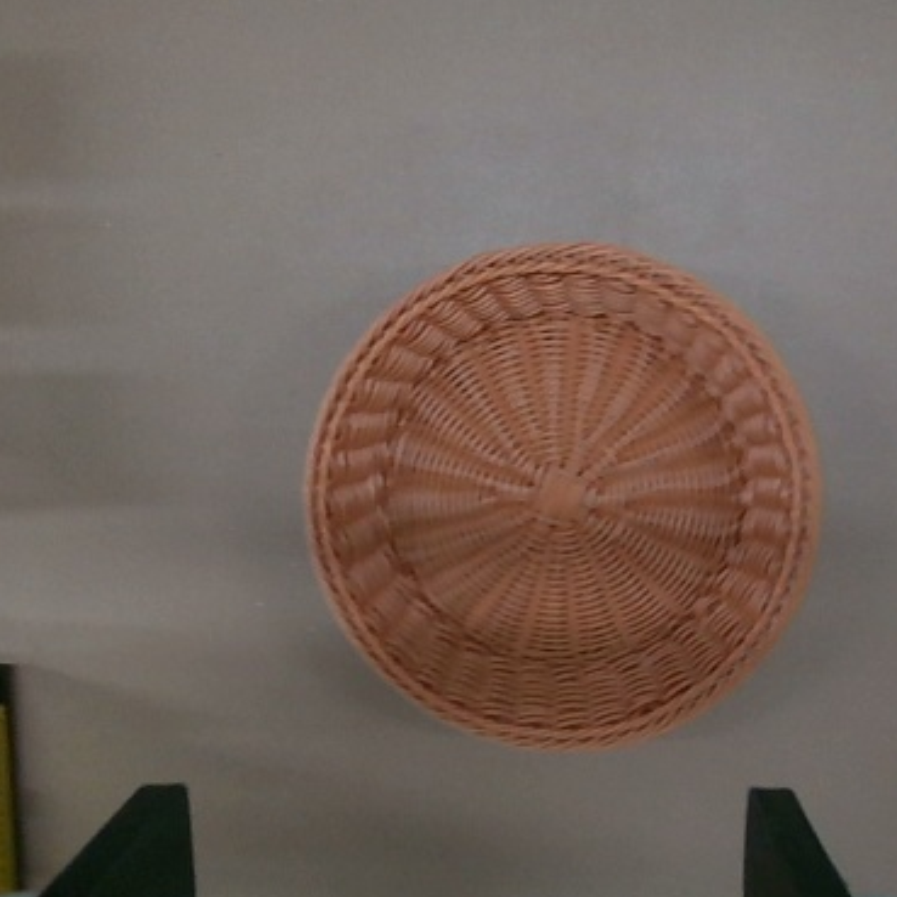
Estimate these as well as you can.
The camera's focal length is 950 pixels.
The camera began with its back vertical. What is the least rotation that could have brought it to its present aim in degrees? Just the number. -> 79
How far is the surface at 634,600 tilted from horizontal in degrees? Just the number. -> 2
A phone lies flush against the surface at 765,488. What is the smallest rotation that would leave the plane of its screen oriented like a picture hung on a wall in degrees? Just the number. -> 30
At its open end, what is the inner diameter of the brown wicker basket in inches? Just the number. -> 11
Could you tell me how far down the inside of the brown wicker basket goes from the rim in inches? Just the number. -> 2
